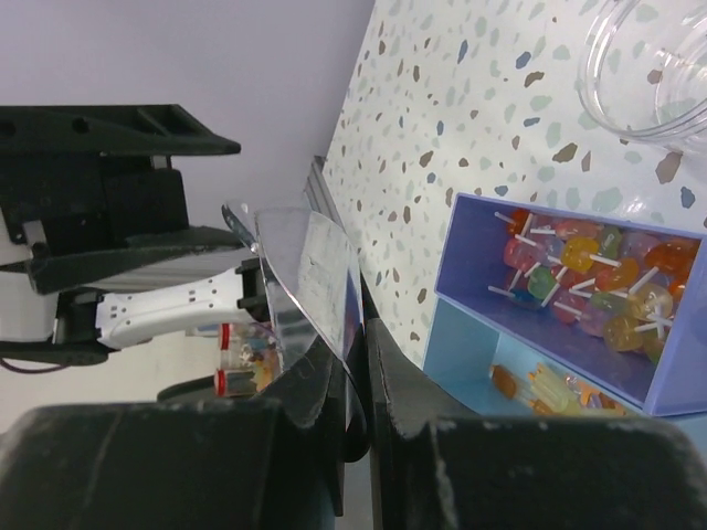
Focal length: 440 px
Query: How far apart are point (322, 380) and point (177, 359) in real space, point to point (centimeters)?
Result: 223.7 cm
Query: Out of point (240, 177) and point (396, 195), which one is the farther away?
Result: Point (240, 177)
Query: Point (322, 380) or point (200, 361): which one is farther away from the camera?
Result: Point (200, 361)
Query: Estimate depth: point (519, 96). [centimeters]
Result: 34.8 cm
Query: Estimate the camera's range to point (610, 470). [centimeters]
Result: 3.1 cm
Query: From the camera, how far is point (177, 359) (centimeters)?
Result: 210.1 cm
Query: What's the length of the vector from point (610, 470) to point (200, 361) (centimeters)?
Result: 232.6 cm
